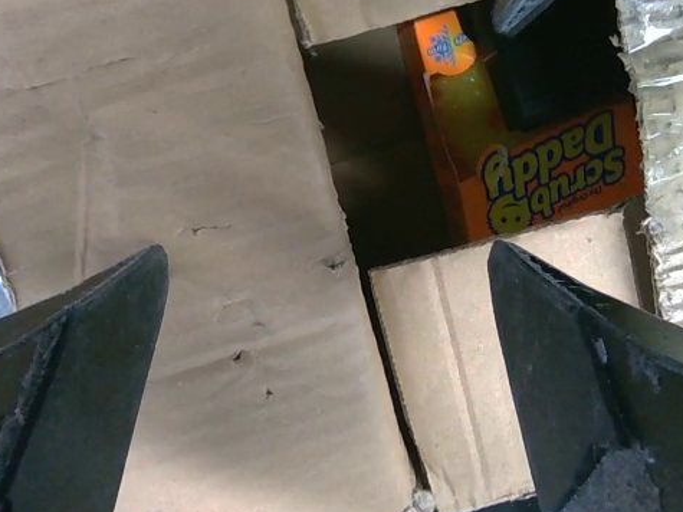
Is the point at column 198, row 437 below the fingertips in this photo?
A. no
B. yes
B. yes
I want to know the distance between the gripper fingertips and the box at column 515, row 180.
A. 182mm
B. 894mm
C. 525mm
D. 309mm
A. 182mm
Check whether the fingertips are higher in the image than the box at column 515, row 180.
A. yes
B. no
B. no
